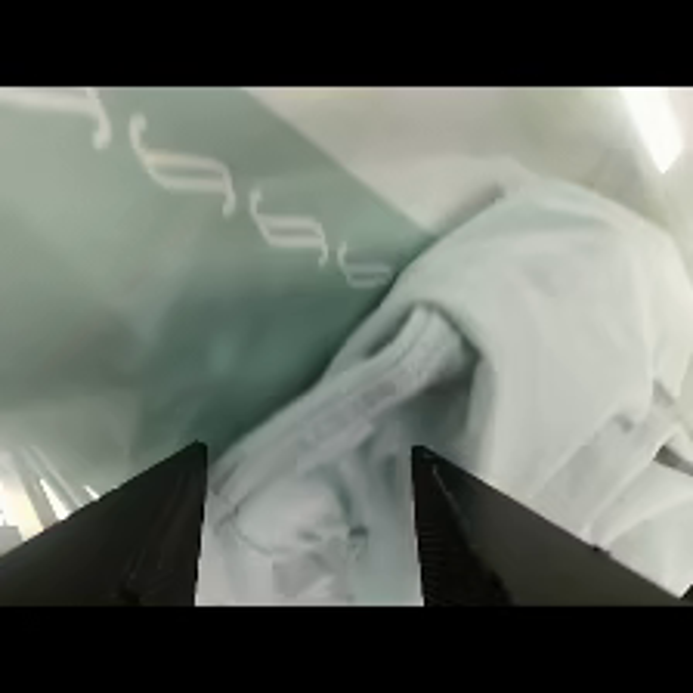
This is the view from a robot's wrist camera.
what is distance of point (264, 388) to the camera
8.0 in
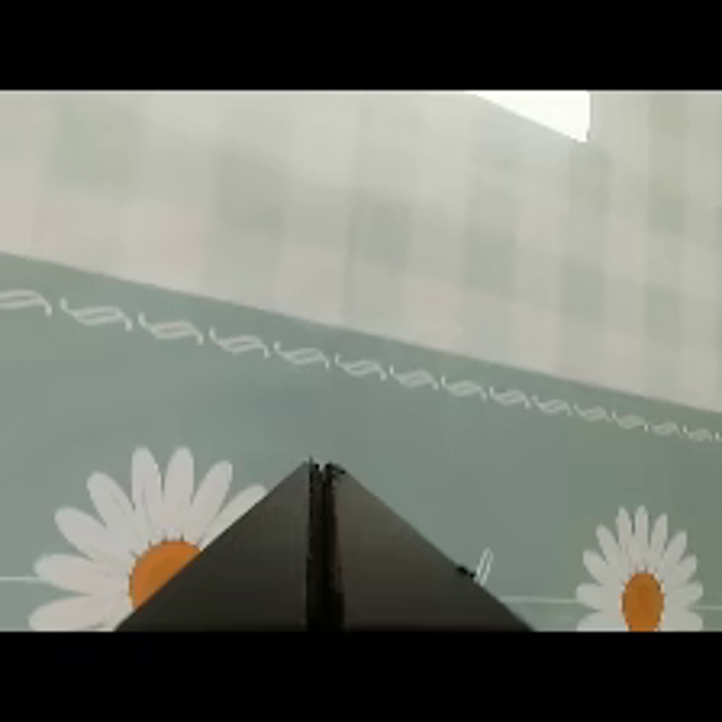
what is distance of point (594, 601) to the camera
18.6 in
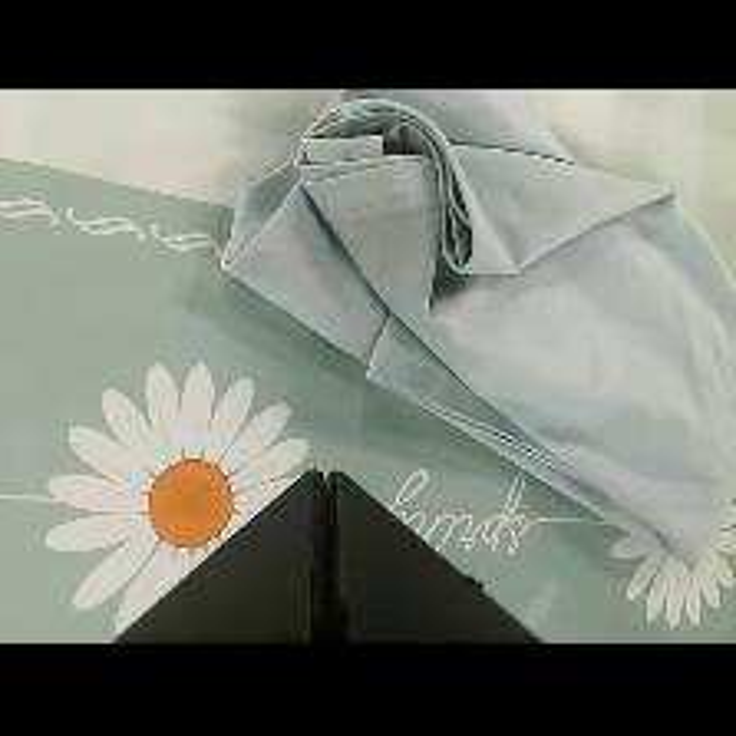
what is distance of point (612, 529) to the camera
18.2 in
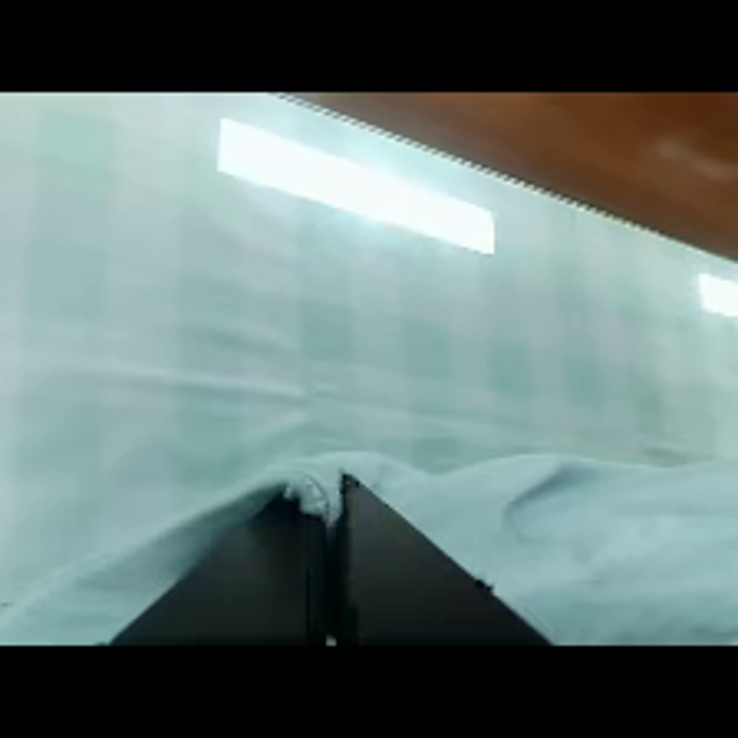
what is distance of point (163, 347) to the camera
16.0 in
